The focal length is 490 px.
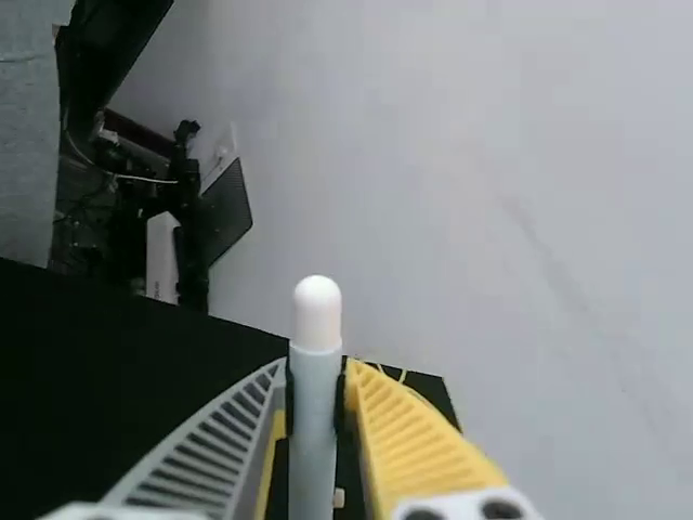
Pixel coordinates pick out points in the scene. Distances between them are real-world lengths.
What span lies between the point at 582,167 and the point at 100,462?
0.59 metres

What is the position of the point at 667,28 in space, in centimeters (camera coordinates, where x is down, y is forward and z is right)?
(-25.6, 55.8, 37.9)

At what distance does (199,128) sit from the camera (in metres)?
1.27

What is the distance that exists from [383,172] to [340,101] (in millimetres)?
201

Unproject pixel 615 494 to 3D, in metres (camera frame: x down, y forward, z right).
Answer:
(0.257, 0.526, 0.300)

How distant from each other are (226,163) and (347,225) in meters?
0.43

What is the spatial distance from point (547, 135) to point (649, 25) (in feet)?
0.53

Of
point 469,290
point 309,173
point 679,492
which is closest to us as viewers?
point 679,492

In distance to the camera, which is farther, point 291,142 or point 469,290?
point 291,142

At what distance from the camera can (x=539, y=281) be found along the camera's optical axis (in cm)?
62.1

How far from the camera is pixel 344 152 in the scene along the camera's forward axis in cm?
91.0

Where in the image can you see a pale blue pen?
(316, 326)

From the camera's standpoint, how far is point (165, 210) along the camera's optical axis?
3.668 feet

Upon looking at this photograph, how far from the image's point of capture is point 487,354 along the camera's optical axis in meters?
0.65

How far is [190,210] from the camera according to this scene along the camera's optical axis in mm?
1134

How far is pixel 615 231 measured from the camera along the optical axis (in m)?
0.57

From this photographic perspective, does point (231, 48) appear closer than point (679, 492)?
No

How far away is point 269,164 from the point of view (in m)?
1.05
